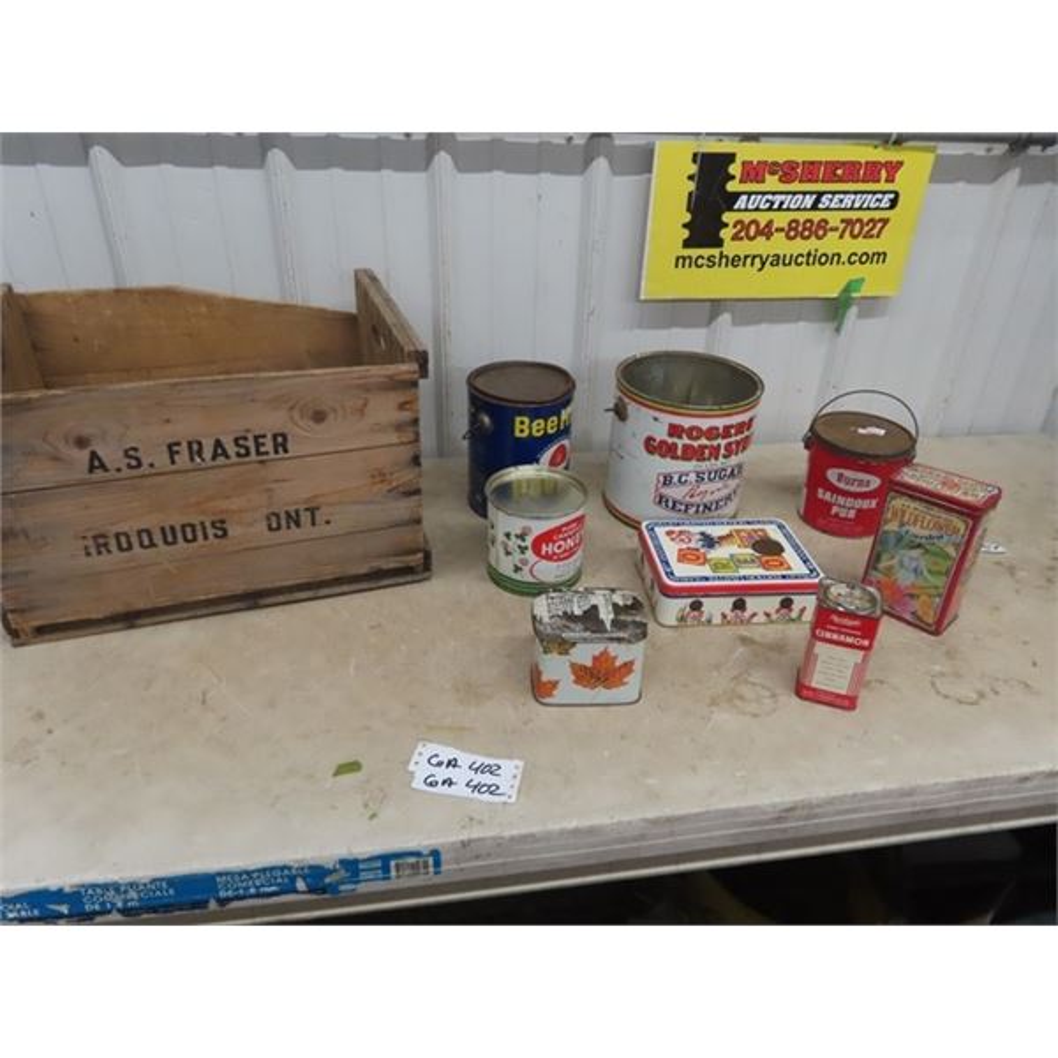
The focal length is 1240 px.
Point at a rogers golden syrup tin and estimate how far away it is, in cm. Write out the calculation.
Position in the image: (679, 436)
Endpoints: (637, 524), (709, 357)
Size in pixels = sqrt((709 - 637)^2 + (524 - 357)^2) = 182 px
Actual size ≈ 20.8 cm
Distance from the camera = focal length * actual size / size in pixels = 1240 * 20.8 / 182 = 141.7 cm
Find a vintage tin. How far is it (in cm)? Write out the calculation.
Position in the image: (727, 572)
Endpoints: (637, 561), (819, 581)
Size in pixels = sqrt((819 - 637)^2 + (581 - 561)^2) = 183 px
Actual size ≈ 19.4 cm
Distance from the camera = focal length * actual size / size in pixels = 1240 * 19.4 / 183 = 131.5 cm
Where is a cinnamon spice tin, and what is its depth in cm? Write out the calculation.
Position in the image: (840, 644)
Endpoints: (824, 704), (856, 582)
Size in pixels = sqrt((856 - 824)^2 + (704 - 582)^2) = 126 px
Actual size ≈ 12.2 cm
Distance from the camera = focal length * actual size / size in pixels = 1240 * 12.2 / 126 = 120.1 cm
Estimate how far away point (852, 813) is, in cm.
115.7
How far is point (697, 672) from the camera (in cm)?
125.6
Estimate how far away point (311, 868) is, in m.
1.079
